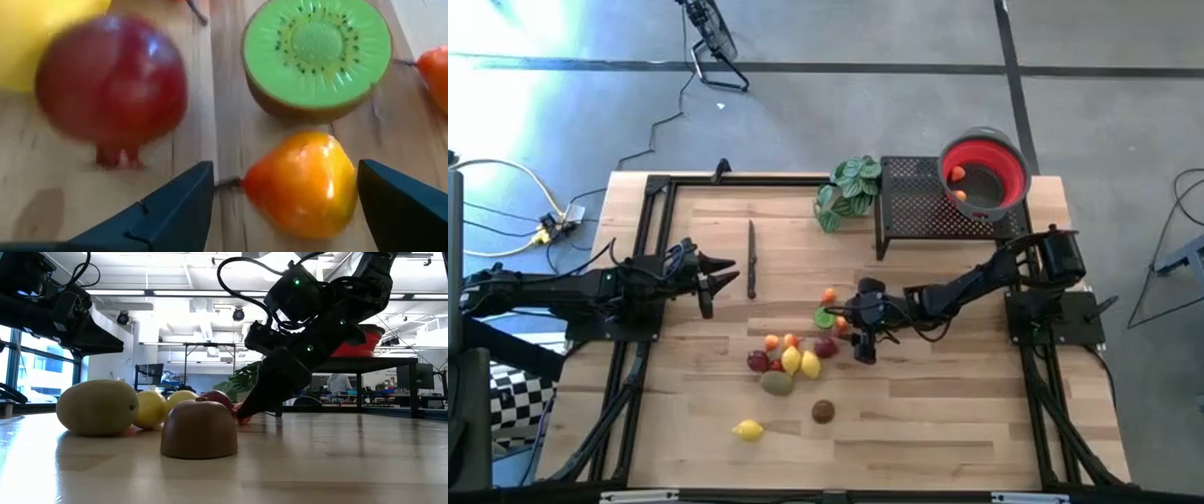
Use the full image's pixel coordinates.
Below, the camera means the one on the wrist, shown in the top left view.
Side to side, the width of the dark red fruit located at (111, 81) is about 4.5 cm.
